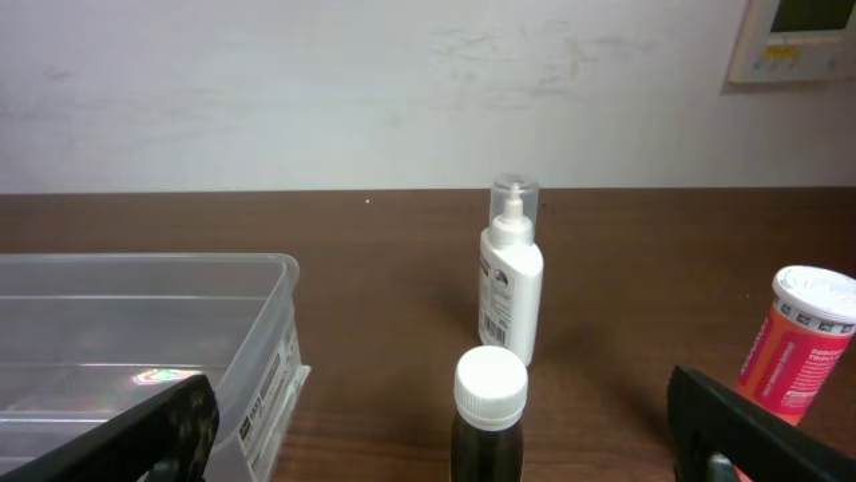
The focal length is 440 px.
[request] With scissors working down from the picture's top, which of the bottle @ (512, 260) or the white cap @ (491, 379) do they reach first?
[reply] the bottle
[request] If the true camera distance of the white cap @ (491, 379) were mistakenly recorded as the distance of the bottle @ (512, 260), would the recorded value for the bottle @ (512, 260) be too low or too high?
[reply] too low
